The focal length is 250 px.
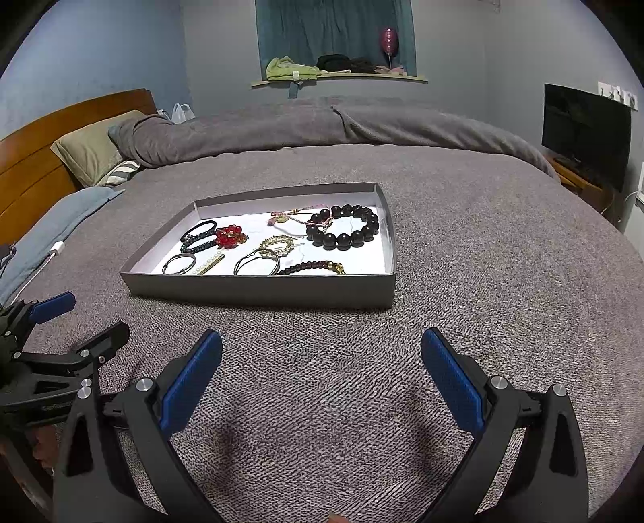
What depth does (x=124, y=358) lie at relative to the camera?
0.16m

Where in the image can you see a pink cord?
(297,211)

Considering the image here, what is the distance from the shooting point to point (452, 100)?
5.563 feet

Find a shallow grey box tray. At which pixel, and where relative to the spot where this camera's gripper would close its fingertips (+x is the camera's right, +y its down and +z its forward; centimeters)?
(262, 288), offset (-4.5, -1.8, 6.0)

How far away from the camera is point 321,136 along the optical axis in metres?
0.70

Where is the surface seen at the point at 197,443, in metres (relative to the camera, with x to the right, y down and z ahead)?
(-0.074, 0.109, 0.108)

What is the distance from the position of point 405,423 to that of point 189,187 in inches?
24.73

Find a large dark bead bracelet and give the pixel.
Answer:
(344,225)

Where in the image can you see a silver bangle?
(179,264)

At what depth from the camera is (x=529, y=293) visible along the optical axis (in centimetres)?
16.7

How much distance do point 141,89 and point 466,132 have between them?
201.2cm

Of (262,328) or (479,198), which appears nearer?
(262,328)

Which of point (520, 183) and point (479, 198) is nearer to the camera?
point (479, 198)

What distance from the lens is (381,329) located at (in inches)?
6.61

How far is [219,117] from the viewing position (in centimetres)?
104.3

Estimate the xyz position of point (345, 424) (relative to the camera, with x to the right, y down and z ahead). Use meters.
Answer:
(0.015, 0.090, 0.119)

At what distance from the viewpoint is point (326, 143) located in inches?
27.88

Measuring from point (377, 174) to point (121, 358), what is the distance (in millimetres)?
485

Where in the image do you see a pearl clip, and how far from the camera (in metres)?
(209, 264), 0.264 metres

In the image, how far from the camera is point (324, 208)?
310 mm

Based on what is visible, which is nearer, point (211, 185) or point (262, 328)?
point (262, 328)

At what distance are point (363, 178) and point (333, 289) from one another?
0.32 metres
